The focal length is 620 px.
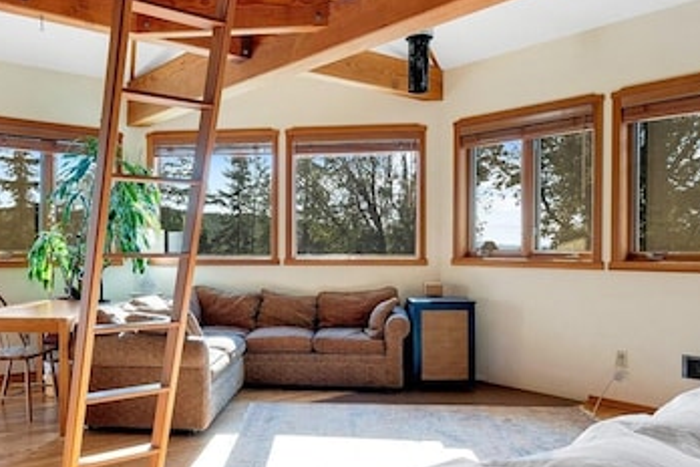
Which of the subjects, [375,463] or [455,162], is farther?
[455,162]

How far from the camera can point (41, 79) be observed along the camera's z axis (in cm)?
518

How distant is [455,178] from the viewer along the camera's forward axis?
18.6 ft

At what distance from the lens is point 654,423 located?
106cm

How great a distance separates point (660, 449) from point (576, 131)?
14.3ft

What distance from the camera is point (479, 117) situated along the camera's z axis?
18.0 ft

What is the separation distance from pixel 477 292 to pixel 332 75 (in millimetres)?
2238

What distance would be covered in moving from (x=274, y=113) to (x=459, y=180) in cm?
184

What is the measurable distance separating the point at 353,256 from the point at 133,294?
2.14 meters

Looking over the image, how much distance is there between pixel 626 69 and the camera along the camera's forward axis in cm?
465

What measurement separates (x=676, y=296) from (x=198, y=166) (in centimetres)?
341

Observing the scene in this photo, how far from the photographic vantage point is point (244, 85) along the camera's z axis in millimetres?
4390

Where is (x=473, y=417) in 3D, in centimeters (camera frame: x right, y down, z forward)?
(82, 126, 433)

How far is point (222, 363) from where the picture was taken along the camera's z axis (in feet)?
13.6

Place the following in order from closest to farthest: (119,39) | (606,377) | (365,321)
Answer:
(119,39) → (606,377) → (365,321)

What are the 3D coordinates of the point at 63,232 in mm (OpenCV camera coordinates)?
(-2412, -9, 4973)

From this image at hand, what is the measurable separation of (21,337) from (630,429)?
4659 millimetres

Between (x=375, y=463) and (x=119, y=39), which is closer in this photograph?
(x=119, y=39)

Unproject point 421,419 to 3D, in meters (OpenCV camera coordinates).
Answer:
(0.46, 1.26, 4.24)

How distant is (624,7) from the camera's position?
4.49 metres

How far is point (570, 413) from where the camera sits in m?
4.46

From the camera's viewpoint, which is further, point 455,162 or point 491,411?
point 455,162

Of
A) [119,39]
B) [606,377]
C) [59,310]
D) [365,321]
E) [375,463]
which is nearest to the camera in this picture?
[119,39]
